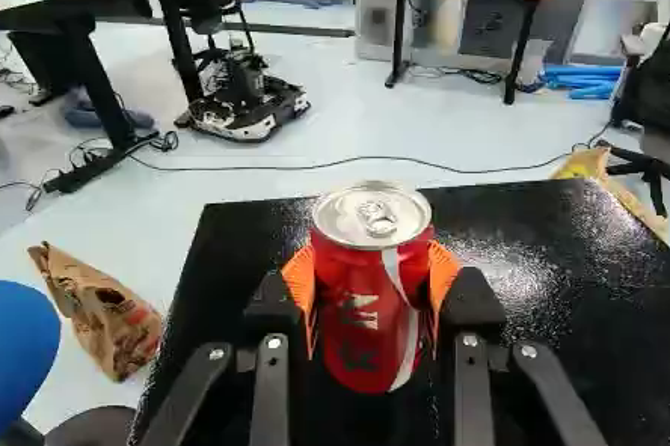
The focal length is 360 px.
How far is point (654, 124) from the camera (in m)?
1.546
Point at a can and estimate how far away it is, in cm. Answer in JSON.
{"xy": [373, 225], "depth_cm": 16.5}
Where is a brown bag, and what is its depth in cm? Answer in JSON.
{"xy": [118, 329], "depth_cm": 90.2}
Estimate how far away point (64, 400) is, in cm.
95.3
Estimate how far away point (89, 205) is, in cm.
158.1
